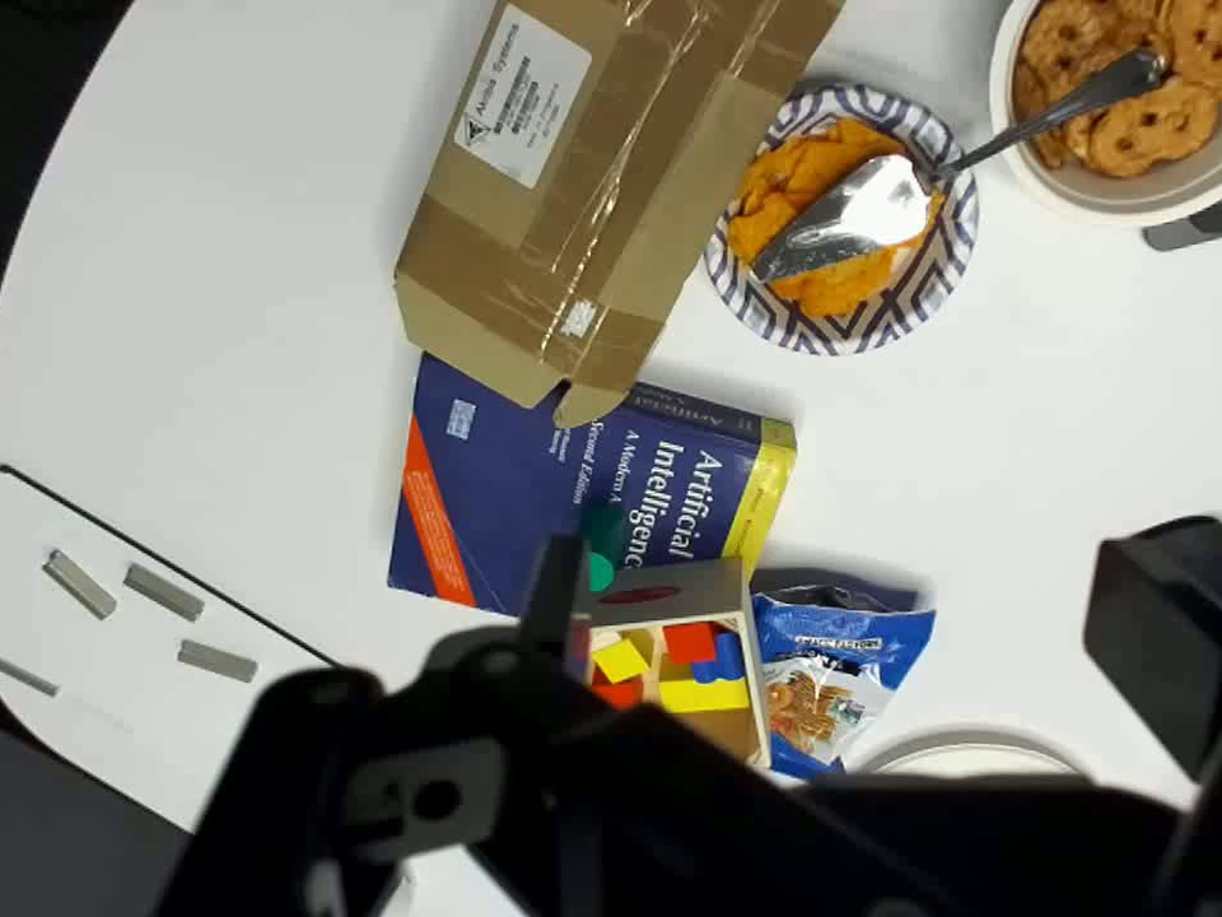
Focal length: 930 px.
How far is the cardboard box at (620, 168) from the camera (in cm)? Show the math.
Physical size ~ 14.7 cm
Edge pixels: (468, 84), (713, 220)
Size in the image = sqrt((713 - 468)**2 + (220 - 84)**2) = 280 px
Distance from the camera = focal length * physical size / size in the image = 930 * 14.7 / 280 = 48.8 cm
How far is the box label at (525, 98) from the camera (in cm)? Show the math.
Physical size ~ 5.1 cm
Edge pixels: (478, 78), (566, 117)
Size in the image = sqrt((566 - 478)**2 + (117 - 78)**2) = 96 px
Distance from the camera = focal length * physical size / size in the image = 930 * 5.1 / 96 = 49.4 cm
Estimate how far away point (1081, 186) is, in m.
0.496
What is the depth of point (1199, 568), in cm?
60.4
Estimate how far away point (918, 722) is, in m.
0.722
